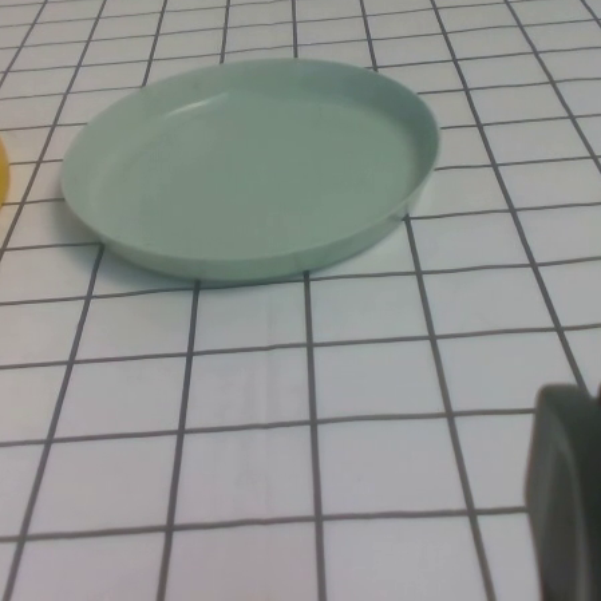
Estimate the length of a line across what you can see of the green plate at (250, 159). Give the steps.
True span ~ 18.3 cm
Edge pixels: (62, 188), (437, 154)
Span in pixels = sqrt((437 - 62)**2 + (188 - 154)**2) = 377 px
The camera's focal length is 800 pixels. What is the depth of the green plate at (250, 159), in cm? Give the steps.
Depth = focal length * true span / span in pixels = 800 * 18.3 / 377 = 38.8 cm
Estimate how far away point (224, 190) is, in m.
0.40
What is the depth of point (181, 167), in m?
0.42
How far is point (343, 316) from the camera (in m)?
0.33
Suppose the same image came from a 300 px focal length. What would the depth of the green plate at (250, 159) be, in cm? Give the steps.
Depth = focal length * true span / span in pixels = 300 * 18.3 / 377 = 14.6 cm
